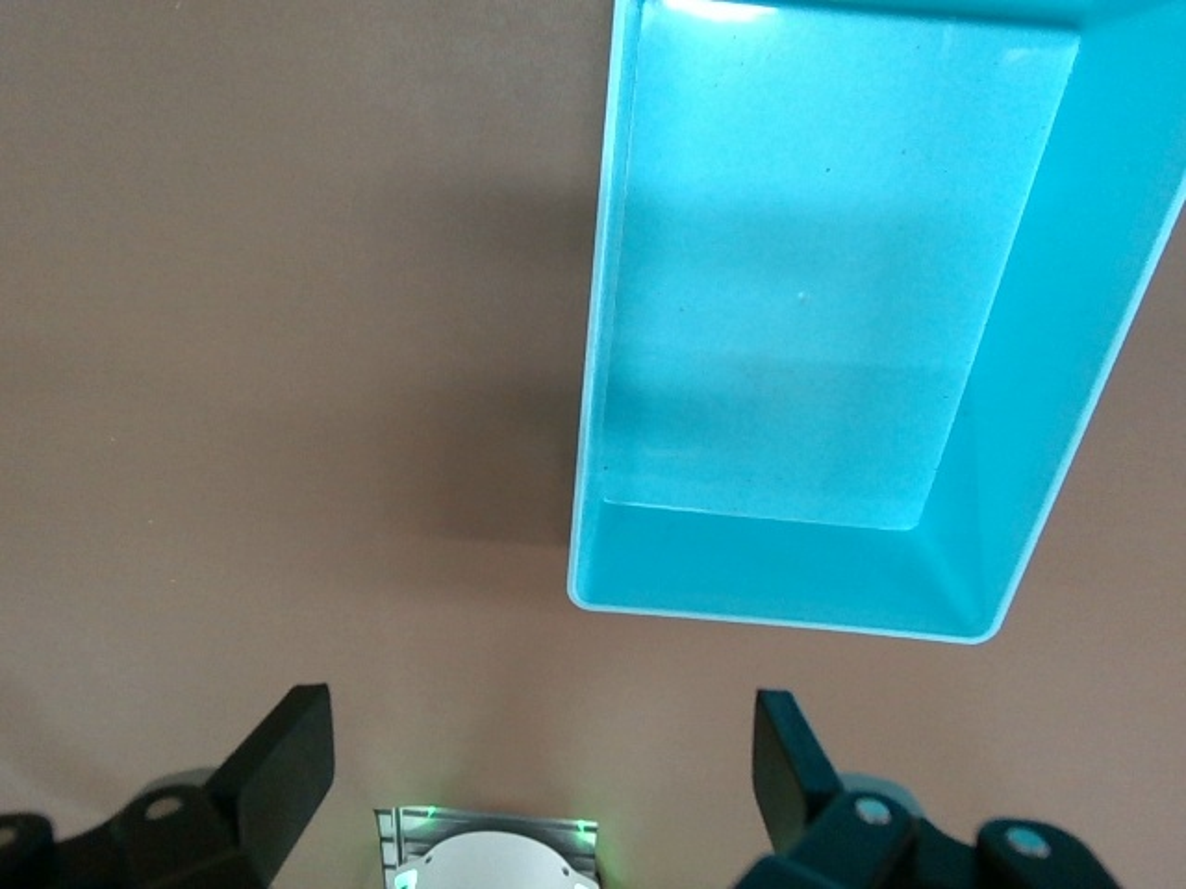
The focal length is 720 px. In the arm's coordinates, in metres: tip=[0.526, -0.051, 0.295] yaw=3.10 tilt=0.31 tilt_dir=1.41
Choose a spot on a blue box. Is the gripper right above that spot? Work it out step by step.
Blue box: at (834, 315)
Going straight down, the gripper lands at: (586, 406)
Error right in the image ≈ 0.141 m
Error up in the image ≈ 0.018 m
Image right, in the arm's axes = (cos(yaw), sin(yaw)) = (cos(3.10), sin(3.10)) = (-0.999, 0.042)
Image up, in the arm's axes = (-sin(yaw), cos(yaw)) = (-0.042, -0.999)
Move = error right × image right + error up × image up = 0.141 × (-0.999, 0.042) + 0.018 × (-0.042, -0.999) = (-0.142, -0.012) m
Goal = tip + move = (0.526, -0.051) + (-0.142, -0.012) = (0.384, -0.063) m
Length of the move = √((-0.142)² + (-0.012)²) = 0.143 m
Lined up (within 0.02 m)? 0.143 ≥ 0.02, so no
